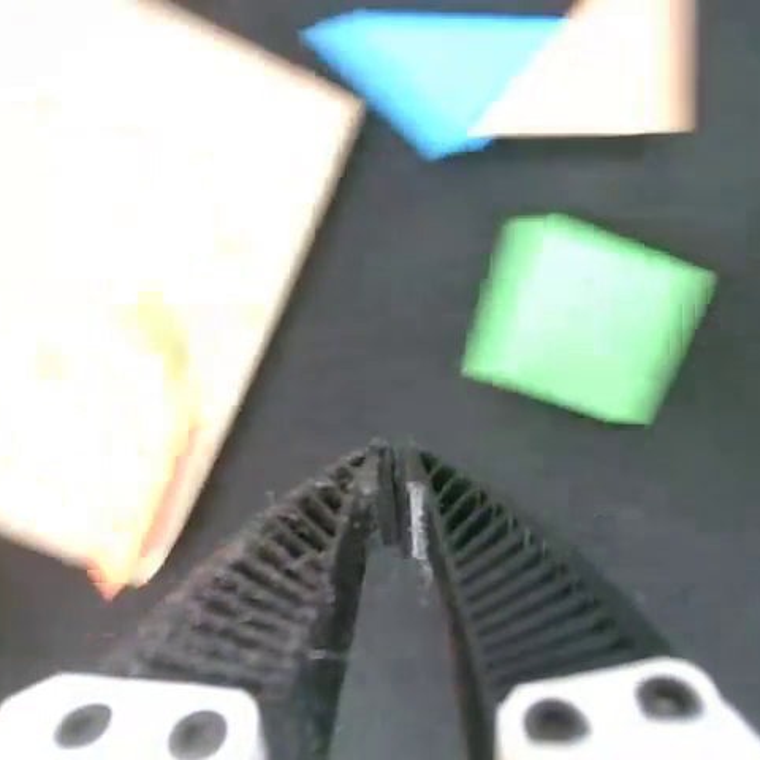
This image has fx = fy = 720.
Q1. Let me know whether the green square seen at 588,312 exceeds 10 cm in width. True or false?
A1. False.

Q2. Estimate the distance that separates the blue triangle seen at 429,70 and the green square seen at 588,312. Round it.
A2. The green square seen at 588,312 lies at a distance from the blue triangle seen at 429,70 of about 6 cm.

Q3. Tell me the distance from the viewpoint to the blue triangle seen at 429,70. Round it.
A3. The range from the camera to the blue triangle seen at 429,70 is 14 cm.

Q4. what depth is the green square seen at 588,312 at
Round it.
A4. From the viewpoint of this photo, the green square seen at 588,312 is 15 cm away.

